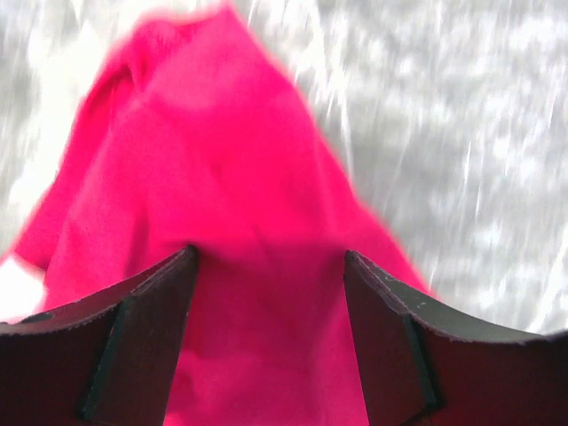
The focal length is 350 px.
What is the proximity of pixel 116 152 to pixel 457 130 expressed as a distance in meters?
0.160

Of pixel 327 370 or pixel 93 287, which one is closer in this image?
pixel 93 287

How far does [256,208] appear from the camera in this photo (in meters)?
0.142

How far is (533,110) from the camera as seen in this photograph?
18.4 centimetres

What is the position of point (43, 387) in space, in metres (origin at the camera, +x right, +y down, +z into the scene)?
(-0.041, 0.029, 0.059)

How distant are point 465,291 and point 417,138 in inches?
3.40

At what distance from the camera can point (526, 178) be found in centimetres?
18.7

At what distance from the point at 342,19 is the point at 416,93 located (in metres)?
0.050

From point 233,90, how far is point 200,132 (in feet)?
0.071

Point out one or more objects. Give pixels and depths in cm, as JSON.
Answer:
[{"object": "magenta t-shirt", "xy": [222, 160], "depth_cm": 13.9}]

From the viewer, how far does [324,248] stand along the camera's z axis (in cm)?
15.1

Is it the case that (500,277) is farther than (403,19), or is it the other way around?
(500,277)

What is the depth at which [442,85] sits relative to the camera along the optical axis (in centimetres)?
17.2

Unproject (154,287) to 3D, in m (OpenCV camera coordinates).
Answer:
(-0.038, 0.022, 0.104)

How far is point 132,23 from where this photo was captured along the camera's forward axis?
142mm

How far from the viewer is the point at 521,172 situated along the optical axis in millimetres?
186

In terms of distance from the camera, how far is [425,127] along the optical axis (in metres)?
0.172

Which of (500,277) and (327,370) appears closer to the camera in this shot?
(327,370)
